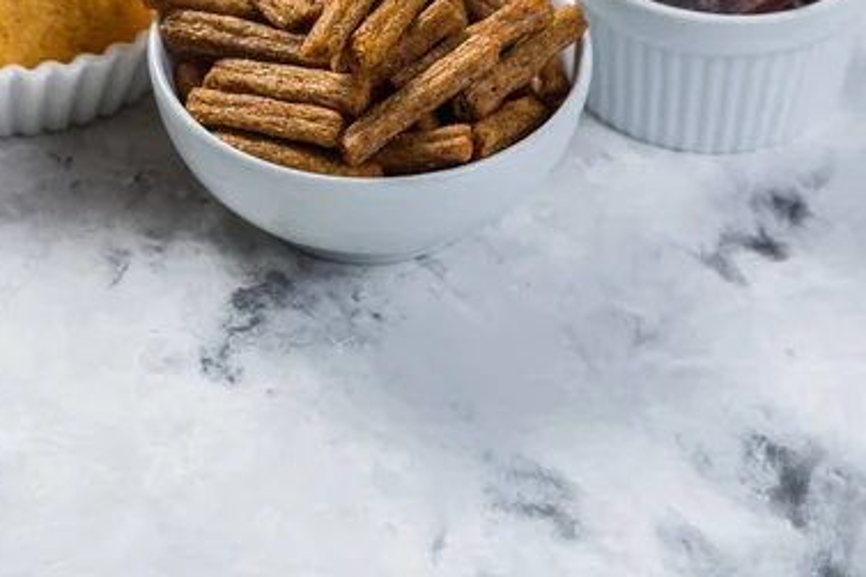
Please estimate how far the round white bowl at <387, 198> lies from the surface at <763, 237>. Around 10.9 centimeters
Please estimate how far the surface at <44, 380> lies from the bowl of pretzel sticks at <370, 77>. Around 10.4 centimeters
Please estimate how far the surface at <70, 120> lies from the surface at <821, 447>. Around 20.5 centimeters
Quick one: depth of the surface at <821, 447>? Around 59.1 centimeters
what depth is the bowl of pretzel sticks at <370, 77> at Around 60.1 centimeters
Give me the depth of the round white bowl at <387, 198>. Around 59.1 centimeters
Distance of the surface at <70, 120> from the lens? Around 67.1 centimeters
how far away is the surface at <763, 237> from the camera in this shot Around 64.0 centimeters
